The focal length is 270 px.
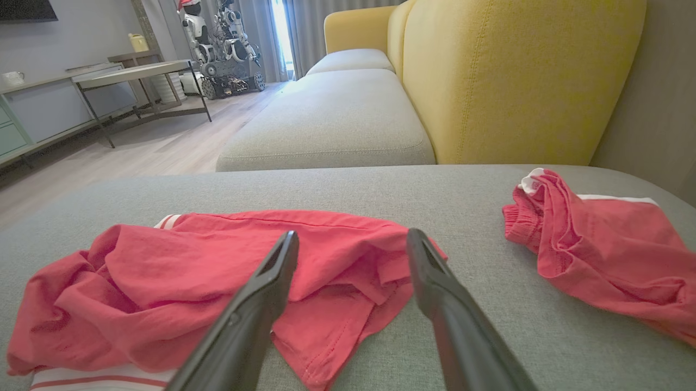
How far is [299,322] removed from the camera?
20.5cm

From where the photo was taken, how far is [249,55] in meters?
3.043

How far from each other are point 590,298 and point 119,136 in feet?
9.623

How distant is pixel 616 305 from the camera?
0.183 m

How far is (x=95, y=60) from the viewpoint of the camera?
236.8cm

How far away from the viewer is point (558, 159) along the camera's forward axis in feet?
1.800

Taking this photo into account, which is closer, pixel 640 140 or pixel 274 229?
pixel 274 229

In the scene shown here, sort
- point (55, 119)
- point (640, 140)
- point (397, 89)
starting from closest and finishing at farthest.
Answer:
point (640, 140) → point (397, 89) → point (55, 119)

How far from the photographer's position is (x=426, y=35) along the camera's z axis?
0.793m

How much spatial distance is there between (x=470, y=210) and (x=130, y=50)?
12.630ft

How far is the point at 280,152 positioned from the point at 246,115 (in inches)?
77.30

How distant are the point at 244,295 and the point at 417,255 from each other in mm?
58

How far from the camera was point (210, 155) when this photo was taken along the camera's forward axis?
161.1 cm

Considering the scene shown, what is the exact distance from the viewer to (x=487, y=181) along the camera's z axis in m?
0.387

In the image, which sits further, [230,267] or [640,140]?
[640,140]

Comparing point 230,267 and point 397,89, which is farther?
point 397,89

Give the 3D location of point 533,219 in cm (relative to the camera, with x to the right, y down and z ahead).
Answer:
(16.9, 0.2, 24.2)

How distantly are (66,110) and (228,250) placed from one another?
106.33 inches

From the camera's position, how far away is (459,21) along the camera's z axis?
1.652 feet

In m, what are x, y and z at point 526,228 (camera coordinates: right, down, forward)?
(0.161, 0.010, 0.240)

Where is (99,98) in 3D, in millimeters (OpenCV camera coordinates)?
(-1996, -959, 2055)

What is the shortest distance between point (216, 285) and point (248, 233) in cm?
7.3

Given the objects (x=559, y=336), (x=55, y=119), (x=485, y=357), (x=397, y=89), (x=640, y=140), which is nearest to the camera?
(x=485, y=357)
